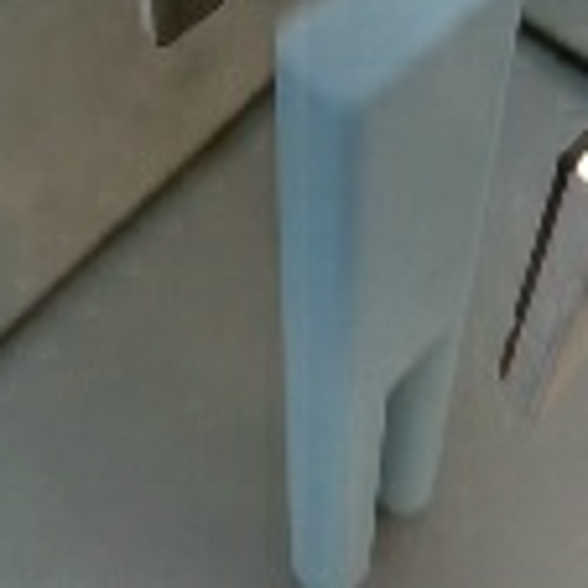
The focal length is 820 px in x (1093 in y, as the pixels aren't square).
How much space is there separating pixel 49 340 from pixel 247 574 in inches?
3.97

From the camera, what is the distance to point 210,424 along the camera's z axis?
27.7 cm

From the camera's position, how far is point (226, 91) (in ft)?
1.10

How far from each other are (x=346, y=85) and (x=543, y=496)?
167mm

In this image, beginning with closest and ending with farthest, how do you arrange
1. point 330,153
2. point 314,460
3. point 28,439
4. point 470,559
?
1. point 330,153
2. point 314,460
3. point 470,559
4. point 28,439

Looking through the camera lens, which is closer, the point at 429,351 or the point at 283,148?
the point at 283,148

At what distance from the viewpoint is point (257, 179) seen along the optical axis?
0.33m

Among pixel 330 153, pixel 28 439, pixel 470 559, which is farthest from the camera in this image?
pixel 28 439

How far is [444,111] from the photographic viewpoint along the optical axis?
0.15 metres

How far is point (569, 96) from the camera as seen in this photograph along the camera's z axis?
0.35 m

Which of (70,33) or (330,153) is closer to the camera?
(330,153)

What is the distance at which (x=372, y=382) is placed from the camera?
18.3 centimetres

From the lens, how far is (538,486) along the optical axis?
263 mm

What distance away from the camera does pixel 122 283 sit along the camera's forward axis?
306 mm

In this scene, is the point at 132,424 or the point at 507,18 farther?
the point at 132,424

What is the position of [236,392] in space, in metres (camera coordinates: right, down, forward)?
(-0.020, 0.026, 0.282)

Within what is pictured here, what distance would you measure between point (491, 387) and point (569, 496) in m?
0.04

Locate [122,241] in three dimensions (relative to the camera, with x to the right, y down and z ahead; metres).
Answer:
(-0.066, -0.015, 0.316)

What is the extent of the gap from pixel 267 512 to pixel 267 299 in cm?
6.6

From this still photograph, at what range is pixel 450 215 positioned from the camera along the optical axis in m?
0.17

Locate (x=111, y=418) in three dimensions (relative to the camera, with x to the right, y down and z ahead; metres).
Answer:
(-0.062, 0.032, 0.278)

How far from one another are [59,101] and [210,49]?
0.07m
